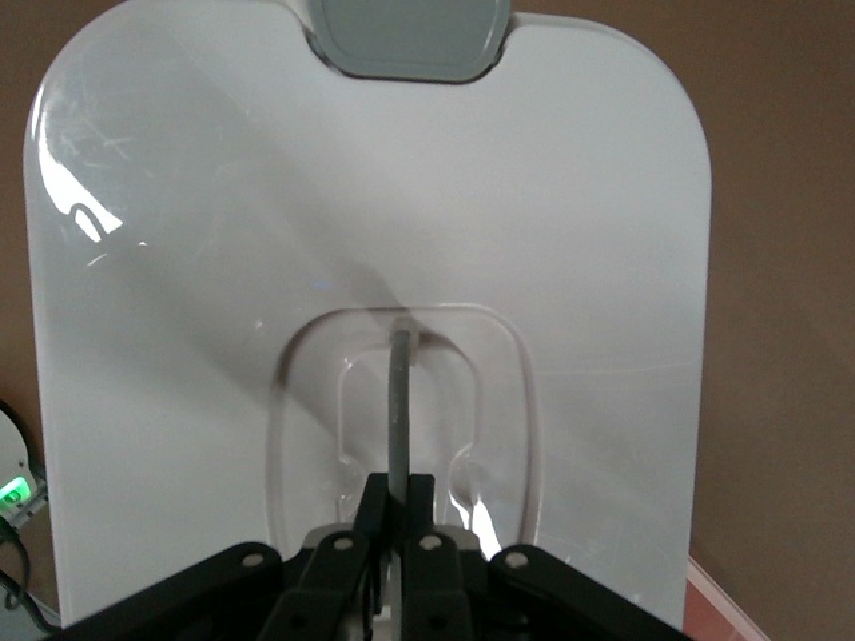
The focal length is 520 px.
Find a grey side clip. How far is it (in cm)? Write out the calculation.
Location: (429, 40)
Endpoints: (315, 41), (501, 41)
Size in pixels = 501 - 315 = 186 px
Actual size ≈ 5.7 cm
Depth = focal length · actual size / size in pixels = 520 · 5.7 / 186 = 15.9 cm
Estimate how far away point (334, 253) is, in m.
0.168
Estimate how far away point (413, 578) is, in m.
0.102
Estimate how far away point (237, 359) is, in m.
0.170
